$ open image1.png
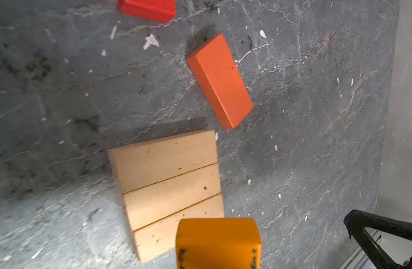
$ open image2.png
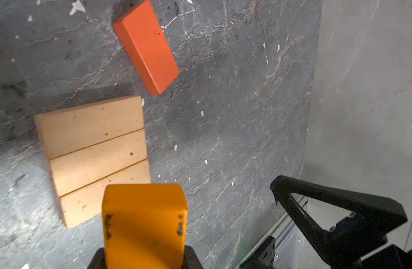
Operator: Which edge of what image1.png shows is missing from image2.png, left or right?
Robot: left
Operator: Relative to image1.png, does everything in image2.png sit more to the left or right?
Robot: left
